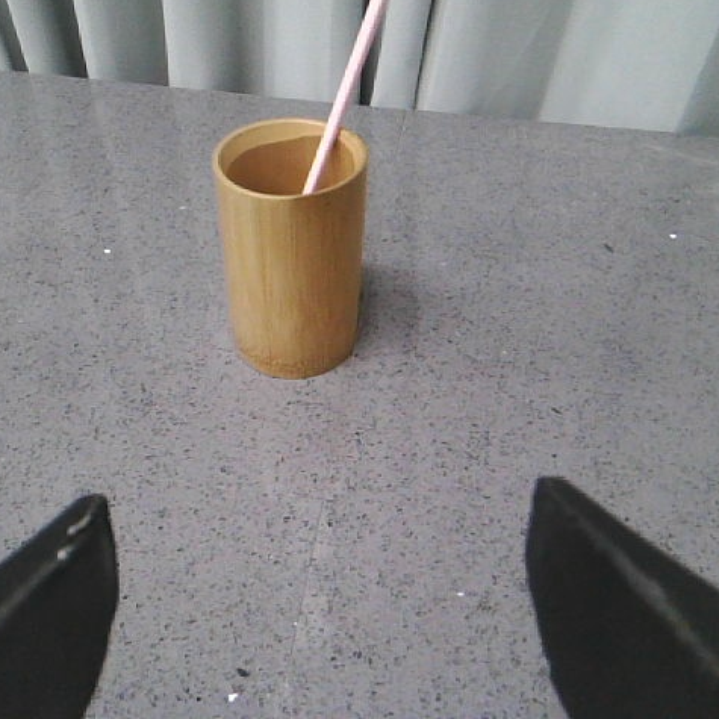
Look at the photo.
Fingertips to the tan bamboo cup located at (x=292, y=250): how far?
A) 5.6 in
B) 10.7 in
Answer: B
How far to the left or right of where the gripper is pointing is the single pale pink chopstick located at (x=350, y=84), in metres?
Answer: 0.013 m right
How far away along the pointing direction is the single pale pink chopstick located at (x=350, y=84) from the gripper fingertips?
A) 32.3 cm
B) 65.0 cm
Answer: A
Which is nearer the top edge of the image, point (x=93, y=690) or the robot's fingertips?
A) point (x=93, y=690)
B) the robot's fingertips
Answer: B
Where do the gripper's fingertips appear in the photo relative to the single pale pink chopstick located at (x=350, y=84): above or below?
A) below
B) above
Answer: A
